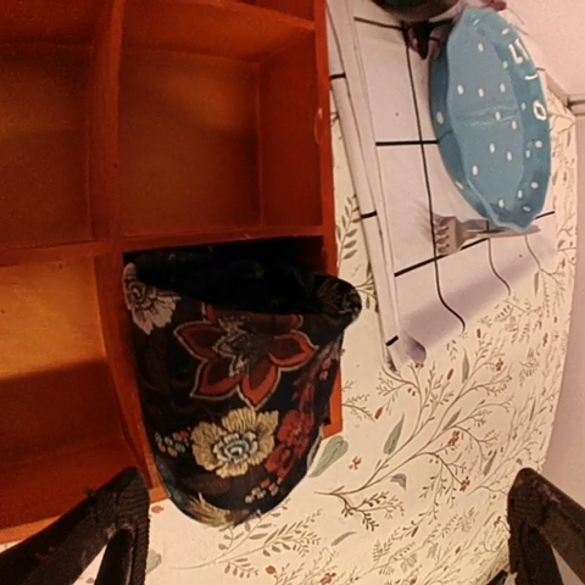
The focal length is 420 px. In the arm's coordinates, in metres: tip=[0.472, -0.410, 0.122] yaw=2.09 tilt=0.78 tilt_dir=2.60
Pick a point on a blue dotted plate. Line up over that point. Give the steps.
Blue dotted plate: pixel (490, 112)
Going straight down, the gripper lands at: (275, 462)
Gap right in the image ≈ 0.259 m
Gap up in the image ≈ 0.177 m
Image right, in the arm's axes = (cos(yaw), sin(yaw)) = (cos(2.09), sin(2.09)) = (-0.496, 0.868)
Image up, in the arm's axes = (-sin(yaw), cos(yaw)) = (-0.868, -0.496)
Move = gap right × image right + gap up × image up = 0.259 × (-0.496, 0.868) + 0.177 × (-0.868, -0.496) = (-0.282, 0.137) m
New position = tip + move = (0.472, -0.410) + (-0.282, 0.137) = (0.190, -0.273) m
Length of the move = √((-0.282)² + 0.137²) = 0.314 m
Lined up to begin with (within 0.02 m)? 0.314 ≥ 0.02, so no
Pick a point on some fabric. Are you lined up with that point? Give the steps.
Fabric: pixel (433, 293)
Going straight down, the gripper lands at: (275, 462)
Gap right in the image ≈ 0.188 m
Gap up in the image ≈ 0.029 m
Image right, in the arm's axes = (cos(yaw), sin(yaw)) = (cos(2.09), sin(2.09)) = (-0.496, 0.868)
Image up, in the arm's axes = (-sin(yaw), cos(yaw)) = (-0.868, -0.496)
Move = gap right × image right + gap up × image up = 0.188 × (-0.496, 0.868) + 0.029 × (-0.868, -0.496) = (-0.118, 0.149) m
New position = tip + move = (0.472, -0.410) + (-0.118, 0.149) = (0.354, -0.261) m
Length of the move = √((-0.118)² + 0.149²) = 0.190 m
Lined up (within 0.02 m)? 0.190 ≥ 0.02, so no
